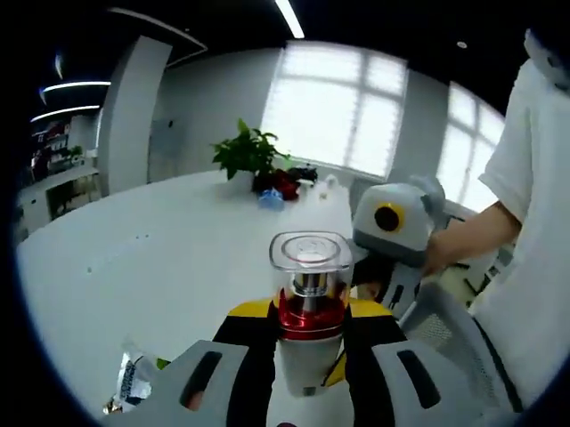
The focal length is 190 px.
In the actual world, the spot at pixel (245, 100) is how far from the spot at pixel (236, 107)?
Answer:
0.15 m.
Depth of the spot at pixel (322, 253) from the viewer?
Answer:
0.09 m.
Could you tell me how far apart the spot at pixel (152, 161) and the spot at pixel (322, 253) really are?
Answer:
3.67 m.
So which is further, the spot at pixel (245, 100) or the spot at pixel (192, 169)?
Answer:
The spot at pixel (192, 169).
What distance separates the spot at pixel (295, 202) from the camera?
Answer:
0.99 m.
